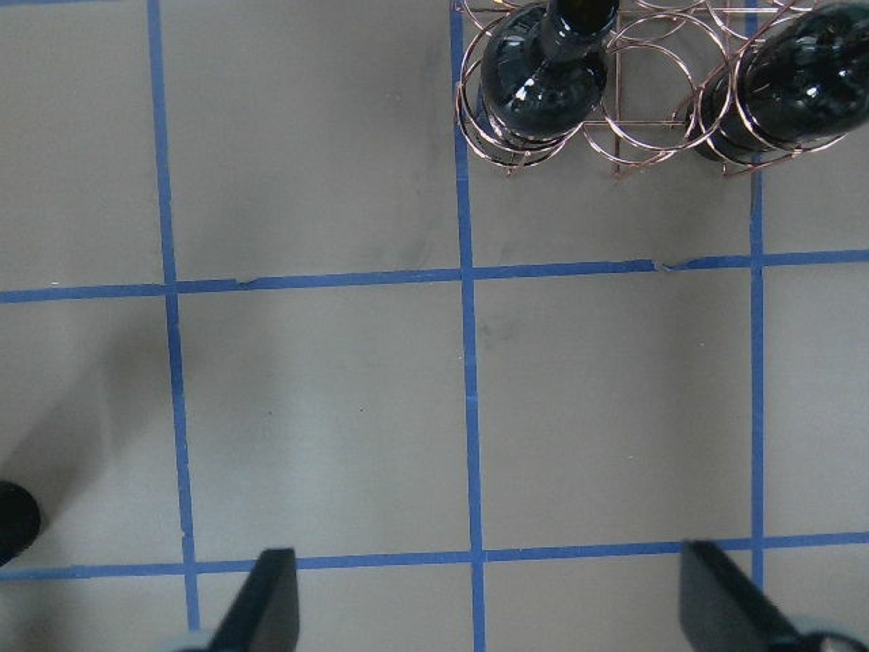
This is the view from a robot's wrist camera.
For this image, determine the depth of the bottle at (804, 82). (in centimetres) Estimated at 34.4 centimetres.
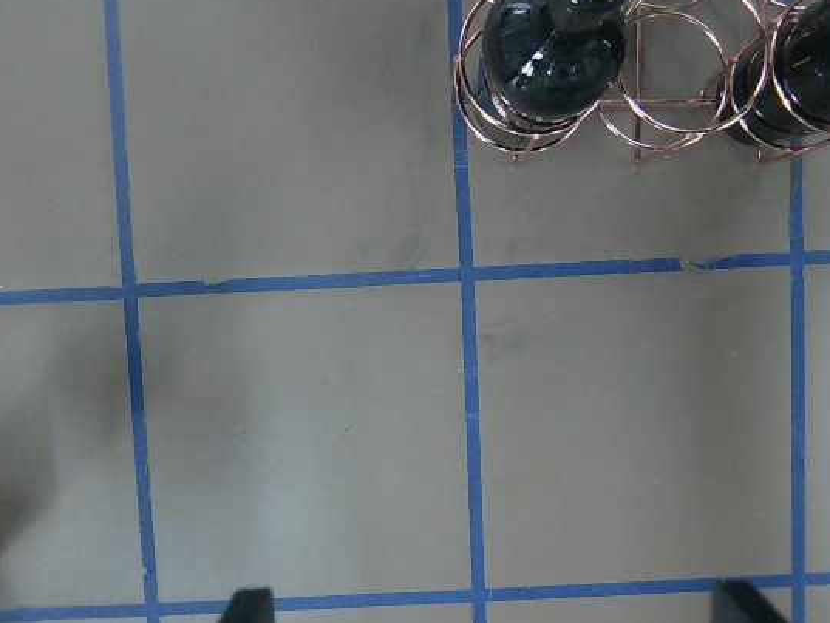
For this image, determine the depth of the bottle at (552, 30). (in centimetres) Estimated at 31.0 centimetres.
